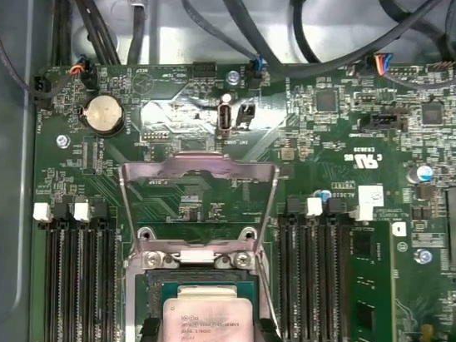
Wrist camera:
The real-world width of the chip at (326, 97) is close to 1 cm.
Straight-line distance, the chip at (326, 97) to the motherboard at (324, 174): 4 cm.
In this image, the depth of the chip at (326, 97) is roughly 18 cm.
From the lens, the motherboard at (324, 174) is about 18 cm away.
